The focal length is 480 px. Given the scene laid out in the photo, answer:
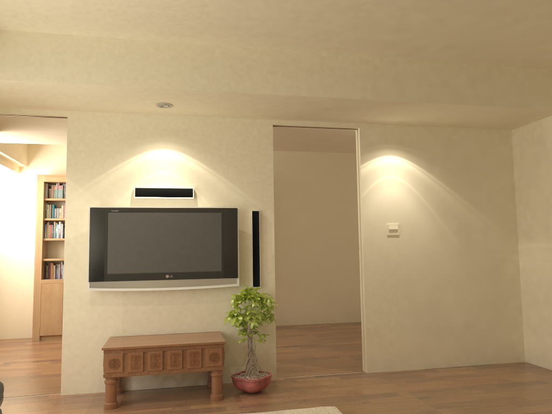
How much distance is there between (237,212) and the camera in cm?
465

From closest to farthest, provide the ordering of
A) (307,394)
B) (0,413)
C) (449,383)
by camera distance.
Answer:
(0,413), (307,394), (449,383)

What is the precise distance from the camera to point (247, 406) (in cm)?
391

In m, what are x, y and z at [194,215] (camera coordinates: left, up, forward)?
(0.77, -0.08, 4.55)

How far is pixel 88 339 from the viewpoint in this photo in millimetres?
4362

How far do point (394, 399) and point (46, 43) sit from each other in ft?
13.3

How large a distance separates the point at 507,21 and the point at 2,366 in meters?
6.10

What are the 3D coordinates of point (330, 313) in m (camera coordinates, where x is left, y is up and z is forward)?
(-0.94, -1.83, 8.20)

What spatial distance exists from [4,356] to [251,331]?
11.3 feet

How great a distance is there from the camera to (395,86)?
4.37 m

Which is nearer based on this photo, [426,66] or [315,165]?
[426,66]

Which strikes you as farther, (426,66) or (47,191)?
(47,191)

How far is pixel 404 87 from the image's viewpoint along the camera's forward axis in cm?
438

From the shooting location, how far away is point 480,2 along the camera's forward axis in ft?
11.2

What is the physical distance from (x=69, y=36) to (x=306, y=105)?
207cm

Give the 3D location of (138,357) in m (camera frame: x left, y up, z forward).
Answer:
(1.13, -1.24, 3.94)

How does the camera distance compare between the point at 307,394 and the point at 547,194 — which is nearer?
the point at 307,394

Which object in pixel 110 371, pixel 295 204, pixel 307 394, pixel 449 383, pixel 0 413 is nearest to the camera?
pixel 0 413

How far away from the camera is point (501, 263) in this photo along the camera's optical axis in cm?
531

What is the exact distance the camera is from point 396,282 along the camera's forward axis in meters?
5.04

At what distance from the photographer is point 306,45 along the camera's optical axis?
4066mm

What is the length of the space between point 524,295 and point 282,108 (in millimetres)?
3376

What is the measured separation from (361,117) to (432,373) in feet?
8.84
